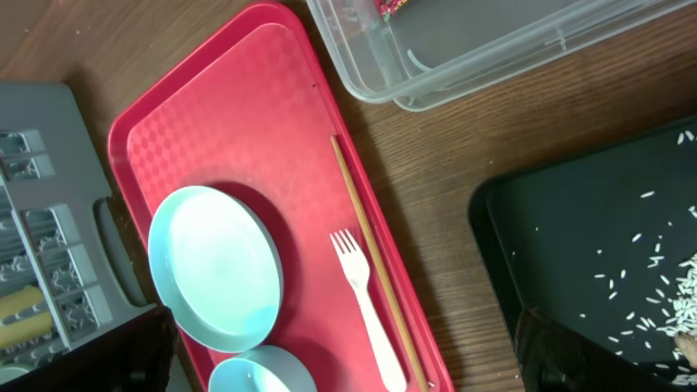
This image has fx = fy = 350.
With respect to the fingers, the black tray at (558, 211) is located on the right.
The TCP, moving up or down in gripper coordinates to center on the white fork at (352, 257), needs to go 4.3 in down.
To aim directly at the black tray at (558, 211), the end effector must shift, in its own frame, down.
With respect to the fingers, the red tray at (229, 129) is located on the left.
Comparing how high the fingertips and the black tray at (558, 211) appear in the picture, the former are lower.
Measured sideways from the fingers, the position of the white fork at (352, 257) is 0.2 in right.
